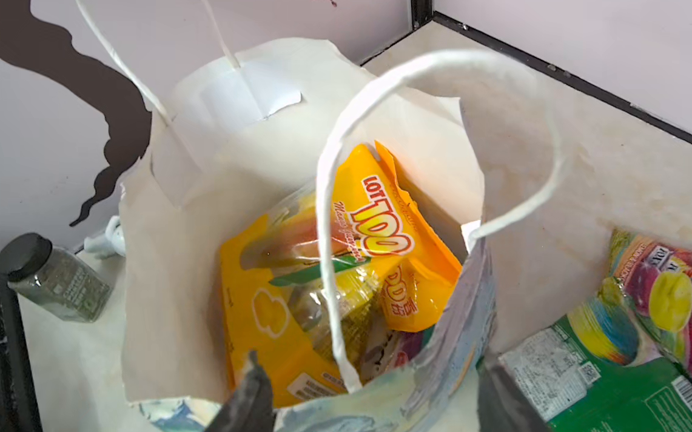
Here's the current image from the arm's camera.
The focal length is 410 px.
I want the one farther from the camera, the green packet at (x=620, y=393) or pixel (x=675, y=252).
pixel (x=675, y=252)
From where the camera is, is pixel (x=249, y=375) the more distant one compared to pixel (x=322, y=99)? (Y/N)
N
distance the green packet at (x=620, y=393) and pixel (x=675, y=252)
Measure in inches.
roughly 5.7 inches
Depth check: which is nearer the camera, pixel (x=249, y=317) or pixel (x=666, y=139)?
pixel (x=249, y=317)
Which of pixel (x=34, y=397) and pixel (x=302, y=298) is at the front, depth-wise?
pixel (x=302, y=298)
